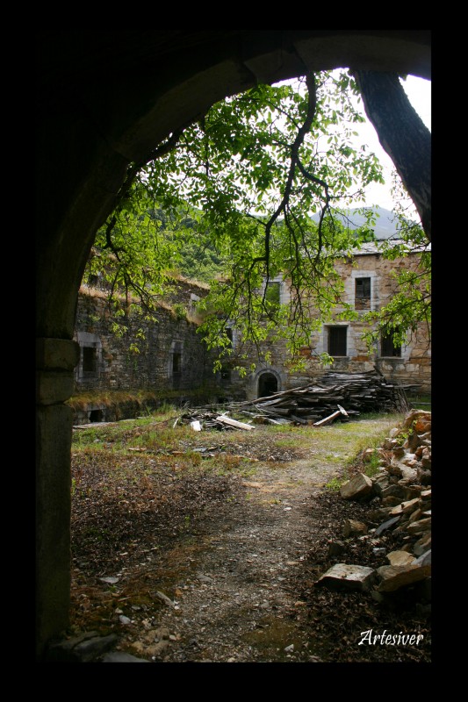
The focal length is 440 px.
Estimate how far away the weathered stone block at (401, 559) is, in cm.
330.9
